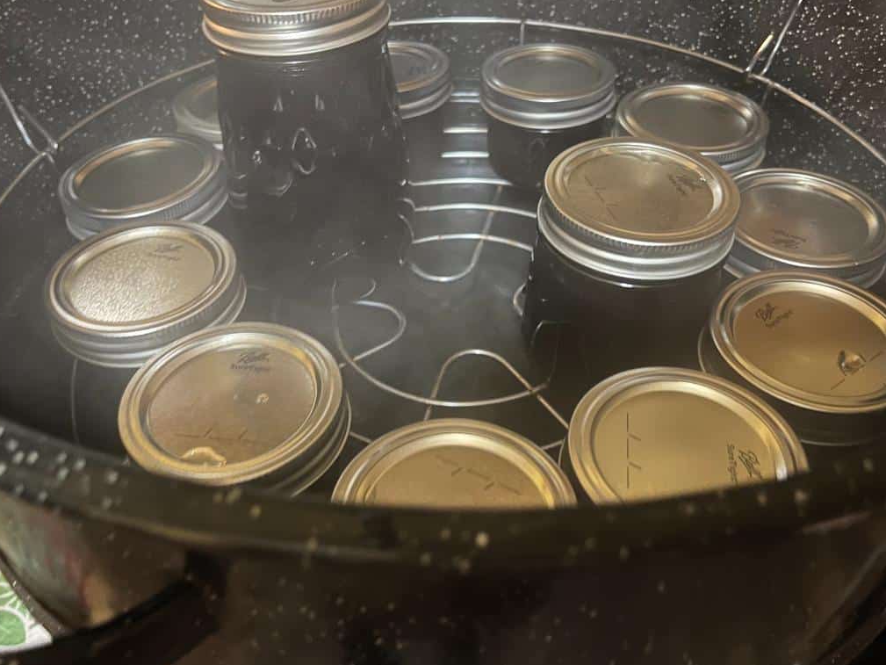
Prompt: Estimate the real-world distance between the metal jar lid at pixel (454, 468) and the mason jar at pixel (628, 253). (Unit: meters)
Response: 0.095

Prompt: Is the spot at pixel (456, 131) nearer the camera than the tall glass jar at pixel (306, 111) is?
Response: Nope.

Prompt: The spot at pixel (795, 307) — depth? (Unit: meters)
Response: 0.393

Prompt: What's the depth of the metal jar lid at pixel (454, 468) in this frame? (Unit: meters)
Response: 0.338

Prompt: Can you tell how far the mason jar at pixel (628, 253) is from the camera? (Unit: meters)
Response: 0.365

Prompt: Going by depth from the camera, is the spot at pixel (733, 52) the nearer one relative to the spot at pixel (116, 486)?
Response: Nope.

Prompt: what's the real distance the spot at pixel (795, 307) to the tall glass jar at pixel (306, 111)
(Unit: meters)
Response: 0.188

